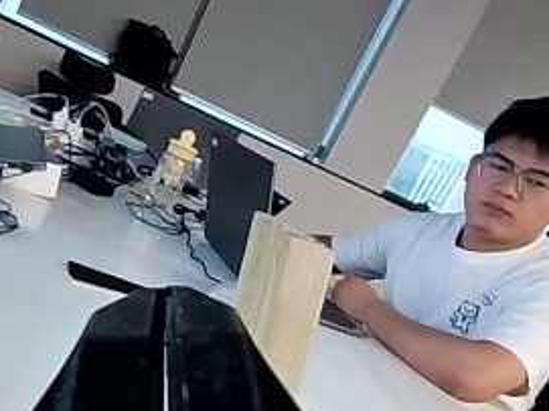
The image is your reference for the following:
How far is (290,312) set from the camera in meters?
0.212

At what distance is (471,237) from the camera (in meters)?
1.255

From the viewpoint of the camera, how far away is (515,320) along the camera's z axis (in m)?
1.149

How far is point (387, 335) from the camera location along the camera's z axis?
118.2 centimetres

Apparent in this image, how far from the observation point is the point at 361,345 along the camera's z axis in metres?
1.110

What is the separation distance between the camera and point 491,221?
1.196 m

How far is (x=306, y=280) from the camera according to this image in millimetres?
214

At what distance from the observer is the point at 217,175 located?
1224mm
